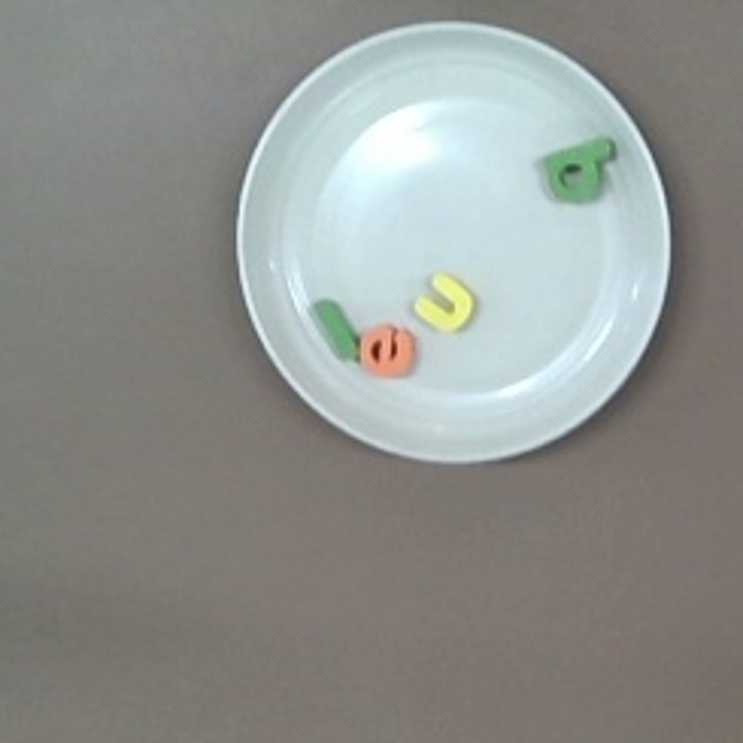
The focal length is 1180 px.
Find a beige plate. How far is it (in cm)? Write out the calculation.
Position in the image: (459, 137)
Edge pixels: (297, 87), (611, 400)
Span in the image = √((611 - 297)² + (400 - 87)²) = 443 px
Actual span ≈ 20.1 cm
Depth = focal length · actual span / span in the image = 1180 · 20.1 / 443 = 53.5 cm
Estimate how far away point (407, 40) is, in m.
0.523
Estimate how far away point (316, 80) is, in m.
0.524
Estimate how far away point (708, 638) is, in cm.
58.8
